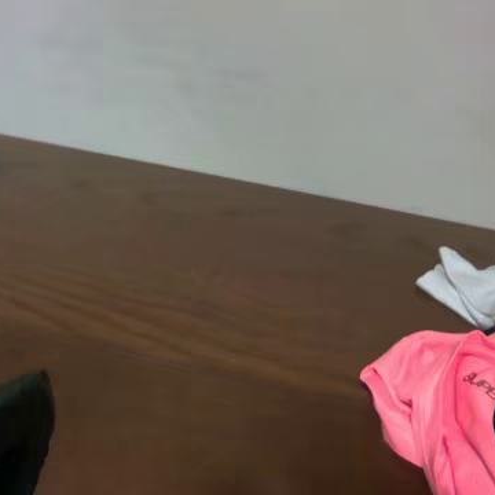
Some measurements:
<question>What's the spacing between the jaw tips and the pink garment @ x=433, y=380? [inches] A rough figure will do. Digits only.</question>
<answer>9</answer>
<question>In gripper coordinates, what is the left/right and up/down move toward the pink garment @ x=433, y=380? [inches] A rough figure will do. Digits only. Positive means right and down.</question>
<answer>(4, 5)</answer>
